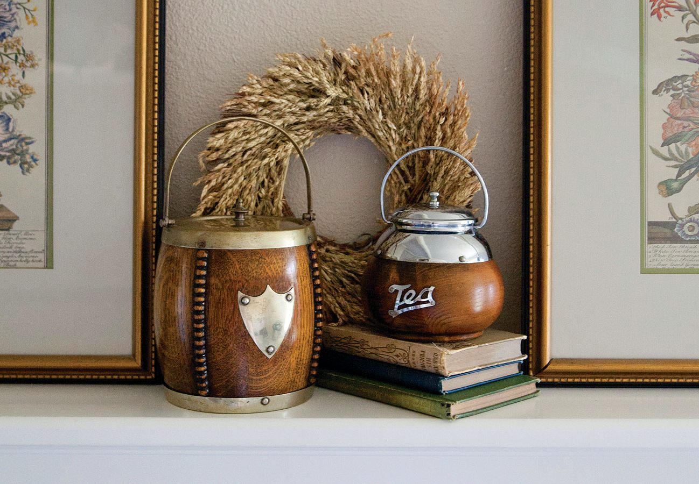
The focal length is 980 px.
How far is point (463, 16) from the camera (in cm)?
95.9
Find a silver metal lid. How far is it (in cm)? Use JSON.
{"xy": [433, 248], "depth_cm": 83.8}
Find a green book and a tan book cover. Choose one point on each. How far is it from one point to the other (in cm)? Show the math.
Green book: at (431, 400), depth ~ 81.6 cm
Tan book cover: at (426, 352), depth ~ 82.5 cm
Offset across the image ~ 3.9 cm
Depth offset = 82.5 - 81.6 = 0.9 cm
Straight-line distance = sqrt(offset across the image**2 + depth offset**2) = sqrt(3.9**2 + 0.9**2) = 4.0 cm
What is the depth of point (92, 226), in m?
0.902
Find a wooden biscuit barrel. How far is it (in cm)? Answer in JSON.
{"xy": [238, 310], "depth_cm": 80.2}
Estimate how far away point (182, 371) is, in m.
0.824
